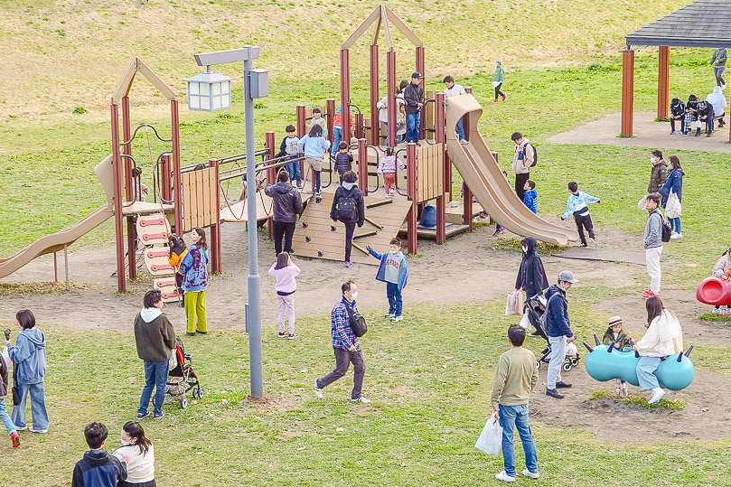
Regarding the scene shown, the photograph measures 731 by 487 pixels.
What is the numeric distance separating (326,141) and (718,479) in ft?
42.3

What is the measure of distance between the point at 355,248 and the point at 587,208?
4.46m

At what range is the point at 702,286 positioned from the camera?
18.3m

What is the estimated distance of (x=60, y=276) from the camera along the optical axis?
22.1m

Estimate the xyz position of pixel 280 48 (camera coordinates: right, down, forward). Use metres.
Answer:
(-3.34, -7.69, 48.25)

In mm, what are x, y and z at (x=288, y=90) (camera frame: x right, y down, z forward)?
(-2702, -5388, 43186)

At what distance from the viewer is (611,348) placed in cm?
1516

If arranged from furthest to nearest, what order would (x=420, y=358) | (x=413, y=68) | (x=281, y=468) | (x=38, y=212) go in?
(x=413, y=68)
(x=38, y=212)
(x=420, y=358)
(x=281, y=468)

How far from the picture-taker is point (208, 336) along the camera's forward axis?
60.1 feet

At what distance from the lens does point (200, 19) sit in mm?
48884

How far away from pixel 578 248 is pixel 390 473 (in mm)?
10758

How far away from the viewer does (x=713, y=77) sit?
4368 cm

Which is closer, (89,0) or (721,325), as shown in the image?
(721,325)

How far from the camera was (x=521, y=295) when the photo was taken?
17.4m

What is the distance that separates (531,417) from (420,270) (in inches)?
295

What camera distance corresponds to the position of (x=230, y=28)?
160ft

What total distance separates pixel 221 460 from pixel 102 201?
14.5m

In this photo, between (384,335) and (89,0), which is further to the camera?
(89,0)

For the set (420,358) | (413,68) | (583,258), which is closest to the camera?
(420,358)

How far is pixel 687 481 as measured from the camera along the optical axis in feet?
41.1

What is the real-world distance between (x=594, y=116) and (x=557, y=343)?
2325 centimetres

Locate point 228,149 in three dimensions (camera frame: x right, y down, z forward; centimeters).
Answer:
(-360, -247, 3220)

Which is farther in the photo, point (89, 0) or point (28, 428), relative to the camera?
point (89, 0)
